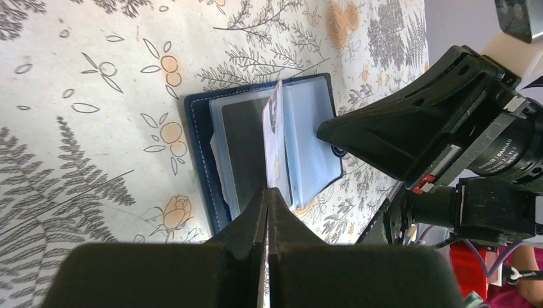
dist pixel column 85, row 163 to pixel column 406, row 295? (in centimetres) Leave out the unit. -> 13.4
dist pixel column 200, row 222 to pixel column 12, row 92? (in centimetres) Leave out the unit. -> 10.4
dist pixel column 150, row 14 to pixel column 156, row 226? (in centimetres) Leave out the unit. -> 11.0
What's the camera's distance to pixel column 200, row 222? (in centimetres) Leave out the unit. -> 16.4
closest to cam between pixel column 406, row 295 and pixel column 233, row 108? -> pixel column 406, row 295
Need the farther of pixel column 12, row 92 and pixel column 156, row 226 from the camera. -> pixel column 156, row 226
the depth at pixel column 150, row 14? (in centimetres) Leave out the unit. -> 14.0
